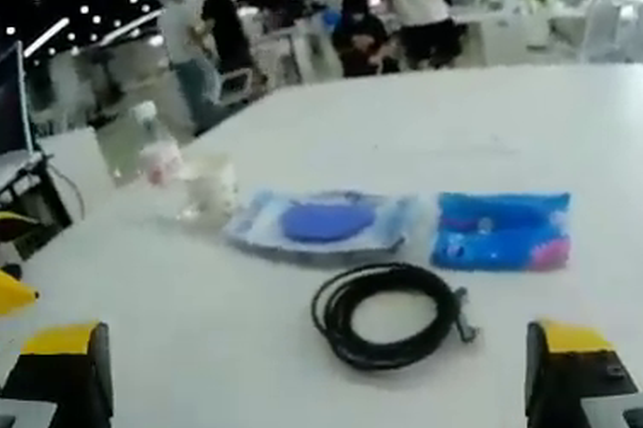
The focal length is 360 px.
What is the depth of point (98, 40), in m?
4.602
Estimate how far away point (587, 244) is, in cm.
26.4
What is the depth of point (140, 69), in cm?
495.6
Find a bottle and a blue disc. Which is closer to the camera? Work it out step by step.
Bottle: at (161, 156), depth ≈ 46.5 cm
Blue disc: at (309, 220), depth ≈ 40.6 cm
Comparison: 40.6 < 46.5
Answer: blue disc
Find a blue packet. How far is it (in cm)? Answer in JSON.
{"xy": [486, 232], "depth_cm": 30.8}
